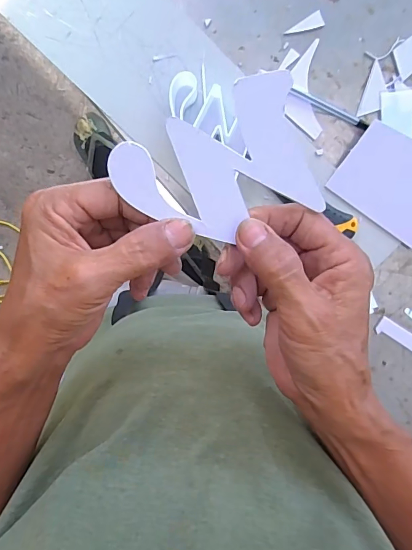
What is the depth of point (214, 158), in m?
0.23
